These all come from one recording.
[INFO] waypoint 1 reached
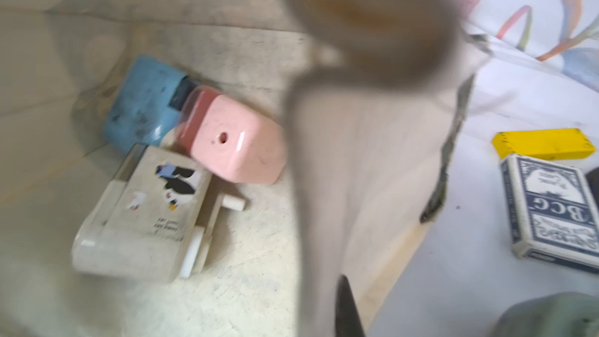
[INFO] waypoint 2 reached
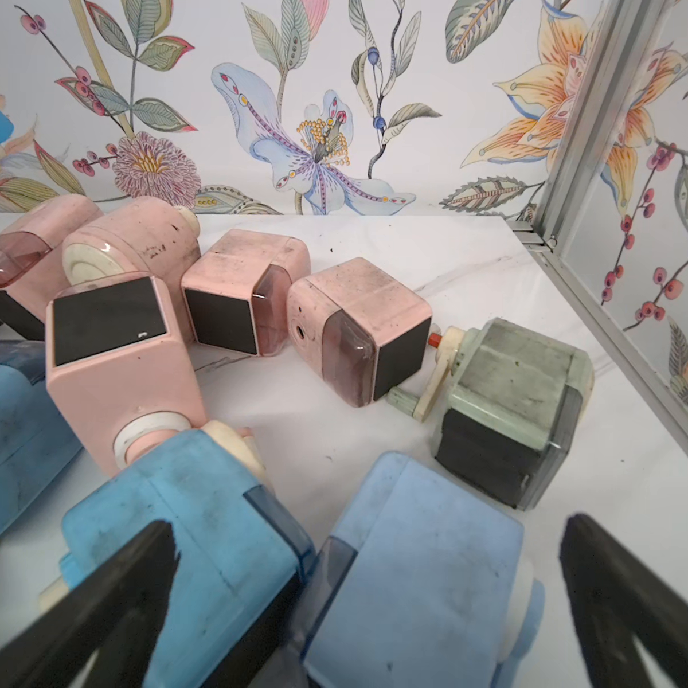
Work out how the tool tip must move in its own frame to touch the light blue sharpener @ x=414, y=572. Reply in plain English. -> Relative to the jaws and in their own frame, the light blue sharpener @ x=414, y=572 is 0.7 inches right, 1.5 inches down and 0.7 inches forward.
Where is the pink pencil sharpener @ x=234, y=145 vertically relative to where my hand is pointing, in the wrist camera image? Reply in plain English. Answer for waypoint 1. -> According to the wrist camera, the pink pencil sharpener @ x=234, y=145 sits relative to the claw's center line at 0.6 inches up.
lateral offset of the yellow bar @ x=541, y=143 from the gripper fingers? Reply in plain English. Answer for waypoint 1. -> The off-center distance of the yellow bar @ x=541, y=143 from the gripper centerline is 8.7 inches right.
